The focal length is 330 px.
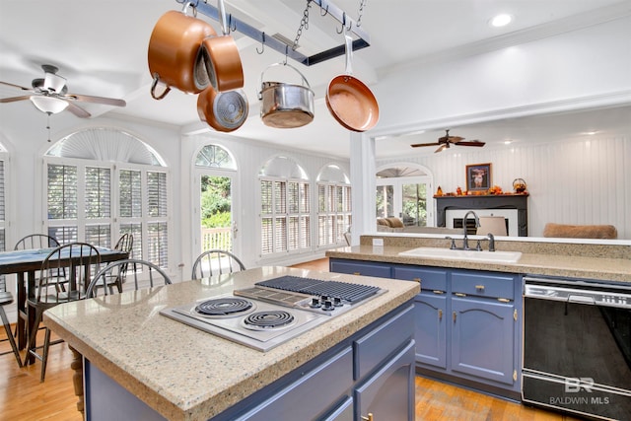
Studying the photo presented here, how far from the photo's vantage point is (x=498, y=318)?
203 cm

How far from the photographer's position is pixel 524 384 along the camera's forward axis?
1.98 metres

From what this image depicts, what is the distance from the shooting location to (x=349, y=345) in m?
1.04

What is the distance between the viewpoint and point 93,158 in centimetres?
428

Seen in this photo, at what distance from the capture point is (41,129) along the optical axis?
3857 mm

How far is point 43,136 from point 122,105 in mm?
1562

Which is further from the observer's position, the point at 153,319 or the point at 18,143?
the point at 18,143

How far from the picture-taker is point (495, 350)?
2.05m

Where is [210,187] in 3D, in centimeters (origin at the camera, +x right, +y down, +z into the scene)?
(-183, -39, 572)

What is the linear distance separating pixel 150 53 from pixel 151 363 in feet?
2.86

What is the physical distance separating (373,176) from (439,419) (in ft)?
6.59

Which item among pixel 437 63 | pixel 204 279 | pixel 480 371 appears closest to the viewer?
pixel 204 279

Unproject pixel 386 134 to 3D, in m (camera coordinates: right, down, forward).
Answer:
(0.67, -0.71, 3.06)

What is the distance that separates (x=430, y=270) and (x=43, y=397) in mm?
2737

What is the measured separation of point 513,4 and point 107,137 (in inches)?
184

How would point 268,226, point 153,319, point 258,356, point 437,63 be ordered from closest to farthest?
point 258,356 → point 153,319 → point 437,63 → point 268,226

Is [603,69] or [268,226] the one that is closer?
[603,69]

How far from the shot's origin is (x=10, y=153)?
3615 millimetres

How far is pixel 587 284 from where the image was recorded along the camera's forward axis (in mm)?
1768

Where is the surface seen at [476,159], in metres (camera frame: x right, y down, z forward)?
(2.35, -0.75, 4.80)

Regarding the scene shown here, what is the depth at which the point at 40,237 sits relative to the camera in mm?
3746

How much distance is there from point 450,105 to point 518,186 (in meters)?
2.50

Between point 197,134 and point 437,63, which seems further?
point 197,134
